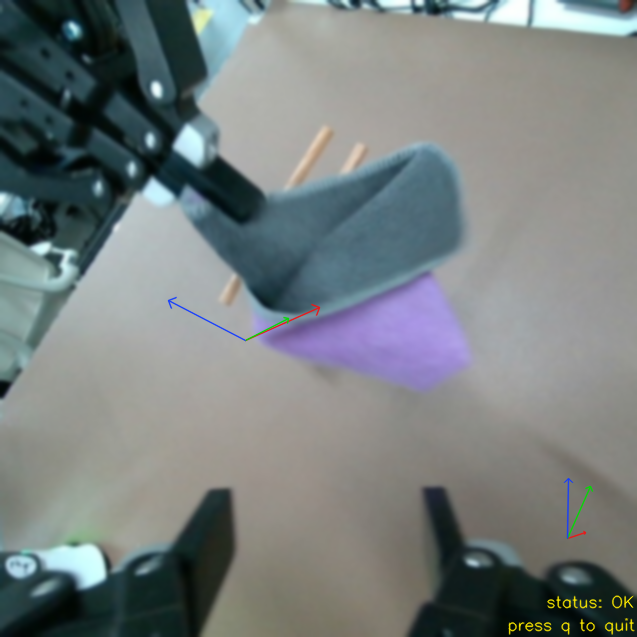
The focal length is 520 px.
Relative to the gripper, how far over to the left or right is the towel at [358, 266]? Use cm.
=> Right: 1.0 centimetres.
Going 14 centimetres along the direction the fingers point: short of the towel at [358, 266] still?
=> No.
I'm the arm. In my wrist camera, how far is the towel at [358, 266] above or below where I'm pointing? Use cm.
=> Up: 7.6 centimetres.
